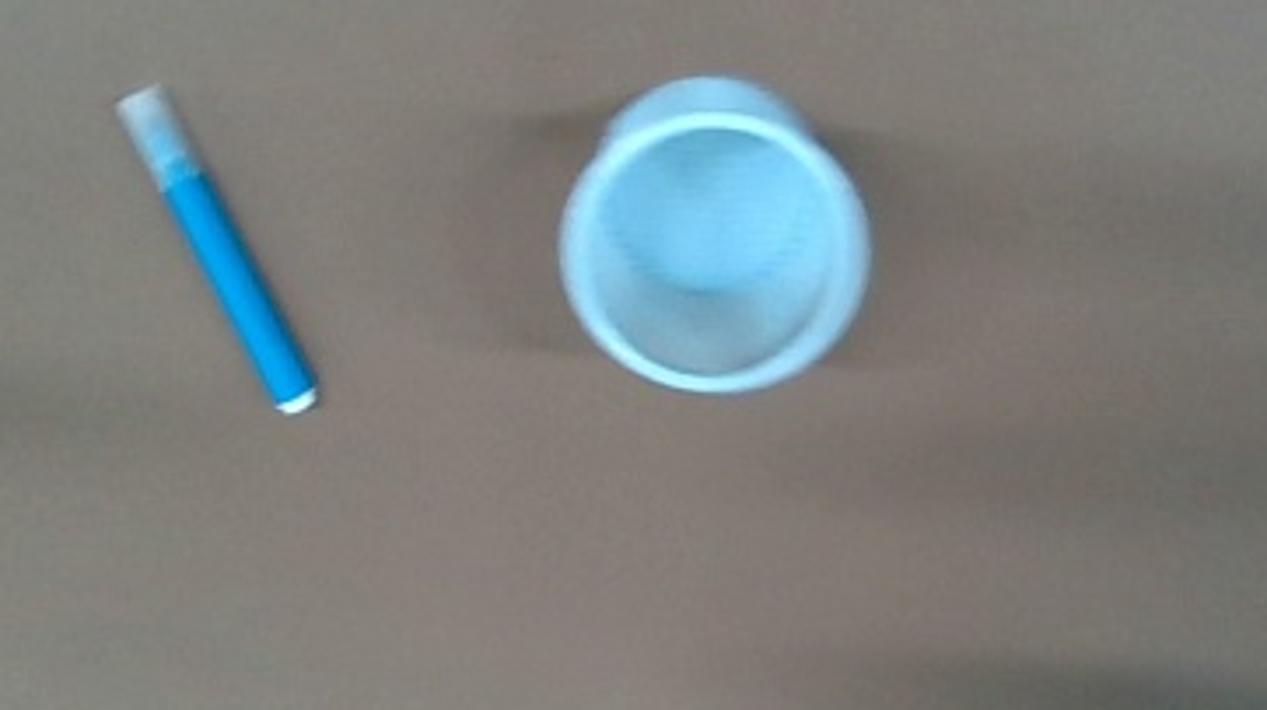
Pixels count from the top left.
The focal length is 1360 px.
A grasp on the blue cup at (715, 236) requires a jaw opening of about 3.8 inches.
